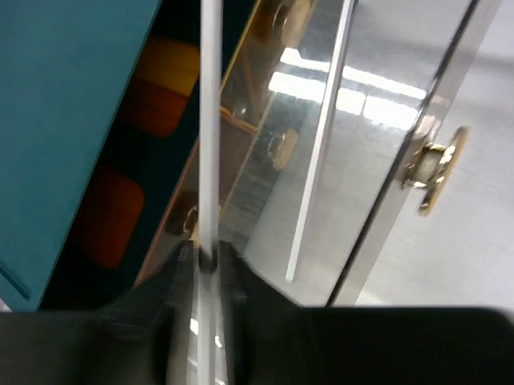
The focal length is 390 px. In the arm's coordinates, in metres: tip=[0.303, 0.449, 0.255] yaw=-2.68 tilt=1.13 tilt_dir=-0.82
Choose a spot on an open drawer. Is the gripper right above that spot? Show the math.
Open drawer: at (367, 109)
Where the gripper would land: (205, 249)
Gap right in the picture ≈ 0.027 m
Gap up in the picture ≈ 0.140 m
Picture right, in the arm's axes = (cos(yaw), sin(yaw)) = (cos(-2.68), sin(-2.68)) = (-0.895, -0.445)
Picture up, in the arm's axes = (-sin(yaw), cos(yaw)) = (0.445, -0.895)
Move = gap right · picture right + gap up · picture up = 0.027 · (-0.895, -0.445) + 0.140 · (0.445, -0.895) = (0.038, -0.137) m
Target = tip + move = (0.303, 0.449) + (0.038, -0.137) = (0.341, 0.312) m
Length of the move = √(0.038² + (-0.137)²) = 0.142 m
Lined up (within 0.02 m)? 0.142 ≥ 0.02, so no
